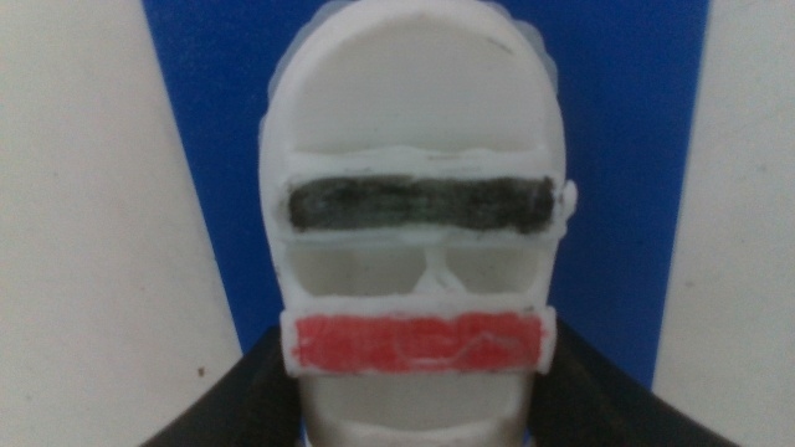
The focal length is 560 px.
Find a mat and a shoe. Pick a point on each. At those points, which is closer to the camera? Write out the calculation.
Mat: pixel (224, 137), depth ≈ 11.8 cm
Shoe: pixel (416, 186), depth ≈ 8.7 cm
Comparison: 8.7 < 11.8
Closer to the camera: shoe
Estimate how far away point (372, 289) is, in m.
0.09
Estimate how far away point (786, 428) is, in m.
0.17
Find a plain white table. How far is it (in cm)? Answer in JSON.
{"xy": [86, 224], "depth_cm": 12.4}
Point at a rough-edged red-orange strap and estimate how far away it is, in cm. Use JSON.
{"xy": [416, 342], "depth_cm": 8.7}
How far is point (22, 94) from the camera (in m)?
0.11
